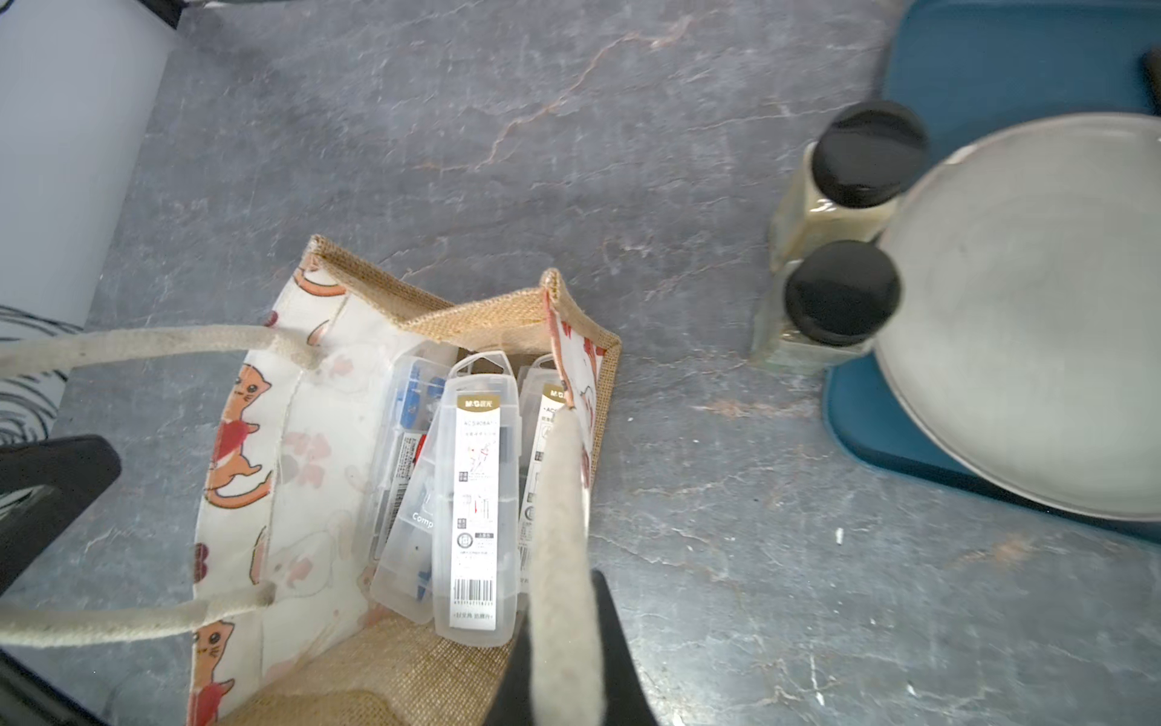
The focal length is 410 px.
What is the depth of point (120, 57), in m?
0.503
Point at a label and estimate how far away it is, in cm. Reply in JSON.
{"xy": [478, 406], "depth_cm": 21.7}
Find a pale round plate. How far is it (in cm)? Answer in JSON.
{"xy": [1017, 346], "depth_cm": 23.2}
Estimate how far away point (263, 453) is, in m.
0.190
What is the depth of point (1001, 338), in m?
0.235
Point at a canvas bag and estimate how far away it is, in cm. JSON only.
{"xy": [280, 603], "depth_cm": 19.4}
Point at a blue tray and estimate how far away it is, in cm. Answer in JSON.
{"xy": [998, 64], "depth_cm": 26.0}
